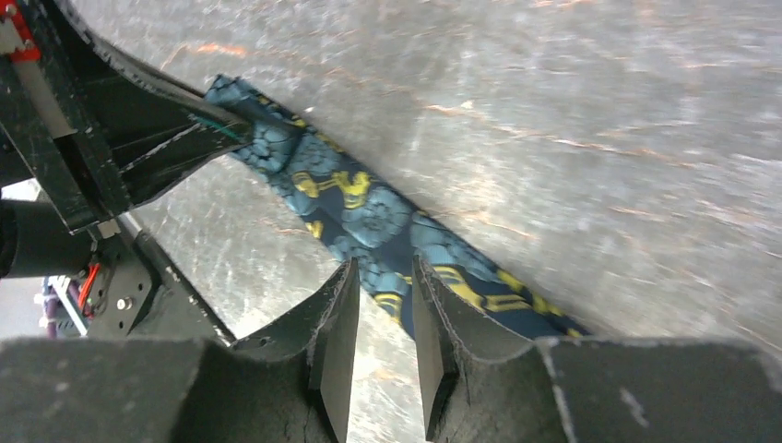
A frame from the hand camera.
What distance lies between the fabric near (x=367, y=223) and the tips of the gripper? 3 inches.
